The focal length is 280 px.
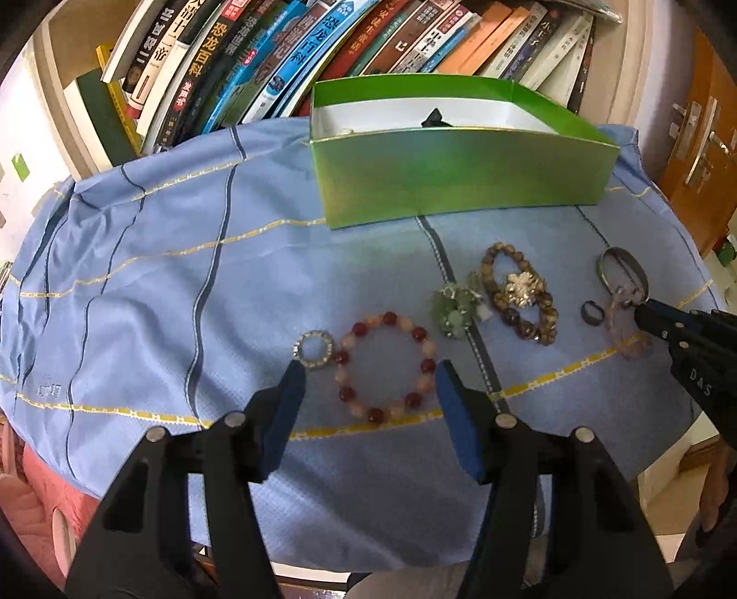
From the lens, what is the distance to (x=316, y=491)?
10.7 cm

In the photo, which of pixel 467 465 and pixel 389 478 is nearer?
pixel 467 465

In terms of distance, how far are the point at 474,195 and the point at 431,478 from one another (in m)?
0.191

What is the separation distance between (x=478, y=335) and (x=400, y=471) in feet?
0.284

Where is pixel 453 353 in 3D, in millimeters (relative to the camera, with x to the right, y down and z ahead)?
(47, 33, 149)

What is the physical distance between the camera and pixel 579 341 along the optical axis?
0.469 ft

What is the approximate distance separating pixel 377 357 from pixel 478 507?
97 millimetres

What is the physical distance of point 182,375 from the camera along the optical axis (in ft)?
0.458

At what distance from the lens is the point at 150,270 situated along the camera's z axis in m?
0.202

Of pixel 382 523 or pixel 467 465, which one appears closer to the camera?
pixel 467 465

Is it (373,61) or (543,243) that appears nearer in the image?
(543,243)

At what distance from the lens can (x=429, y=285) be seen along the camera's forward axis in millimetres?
175

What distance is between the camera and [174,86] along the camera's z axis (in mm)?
203

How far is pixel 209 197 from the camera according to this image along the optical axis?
0.259m

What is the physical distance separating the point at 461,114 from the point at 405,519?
42.6 centimetres

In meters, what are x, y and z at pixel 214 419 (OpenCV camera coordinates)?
(-0.083, 0.067, 0.125)

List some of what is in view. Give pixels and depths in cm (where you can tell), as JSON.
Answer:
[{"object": "brown bead bracelet", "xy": [518, 295]}, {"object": "red-and-pink bead bracelet", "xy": [385, 367]}, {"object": "green box", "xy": [461, 180], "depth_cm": 18.5}, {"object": "books", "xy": [277, 60], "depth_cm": 24.9}, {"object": "sparkly ring", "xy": [314, 350]}]

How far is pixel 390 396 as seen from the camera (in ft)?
0.451
